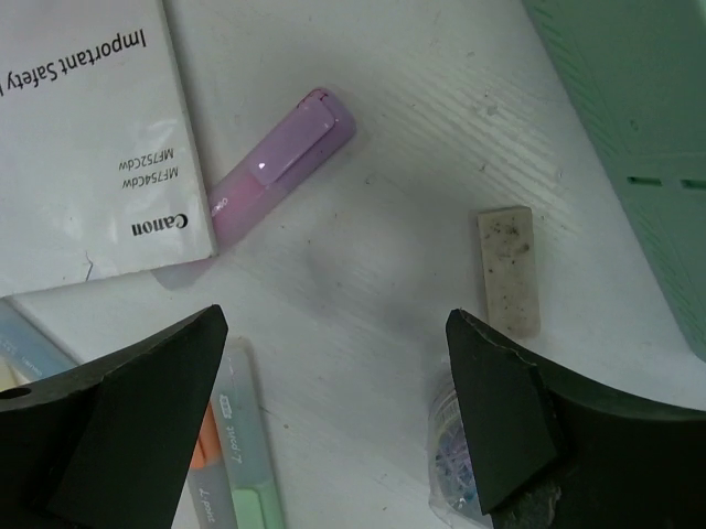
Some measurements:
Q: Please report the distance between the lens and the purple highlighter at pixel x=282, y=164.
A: 0.180m or so.
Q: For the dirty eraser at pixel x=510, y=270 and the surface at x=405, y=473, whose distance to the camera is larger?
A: That would be the surface at x=405, y=473.
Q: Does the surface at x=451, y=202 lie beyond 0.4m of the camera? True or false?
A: false
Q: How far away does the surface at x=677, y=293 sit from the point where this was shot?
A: Depth: 0.160m.
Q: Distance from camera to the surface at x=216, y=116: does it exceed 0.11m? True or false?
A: true
